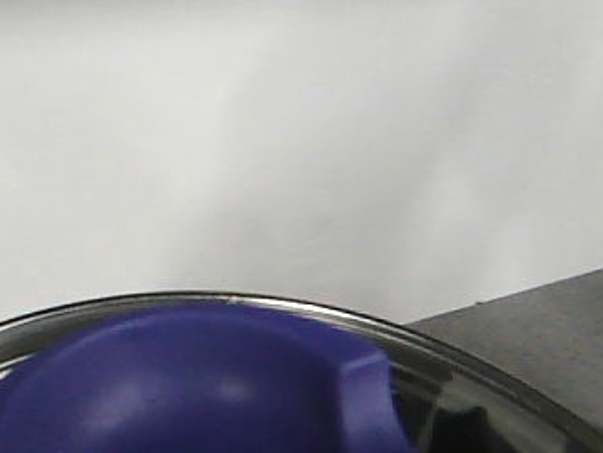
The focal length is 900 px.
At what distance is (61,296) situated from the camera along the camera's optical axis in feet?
1.541

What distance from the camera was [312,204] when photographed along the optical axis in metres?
0.527

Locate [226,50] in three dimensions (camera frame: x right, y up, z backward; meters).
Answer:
(-0.037, 0.088, -0.448)

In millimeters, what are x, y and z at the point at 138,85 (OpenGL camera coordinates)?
(-79, 69, -432)

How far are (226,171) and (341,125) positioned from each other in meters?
0.072

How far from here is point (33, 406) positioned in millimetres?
105

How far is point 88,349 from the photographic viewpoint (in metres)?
0.113

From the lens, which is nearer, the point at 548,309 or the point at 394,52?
the point at 394,52

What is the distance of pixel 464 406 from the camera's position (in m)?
0.175

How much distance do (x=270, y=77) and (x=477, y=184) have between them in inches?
7.18

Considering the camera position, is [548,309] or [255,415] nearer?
[255,415]

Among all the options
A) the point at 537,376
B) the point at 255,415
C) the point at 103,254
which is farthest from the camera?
the point at 537,376

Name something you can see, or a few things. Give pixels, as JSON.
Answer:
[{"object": "glass lid", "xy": [526, 422]}]

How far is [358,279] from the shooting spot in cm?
57.8

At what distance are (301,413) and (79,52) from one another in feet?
1.082

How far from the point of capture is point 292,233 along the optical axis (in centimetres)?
53.1

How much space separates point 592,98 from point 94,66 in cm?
33.7

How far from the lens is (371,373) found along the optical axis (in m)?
0.113
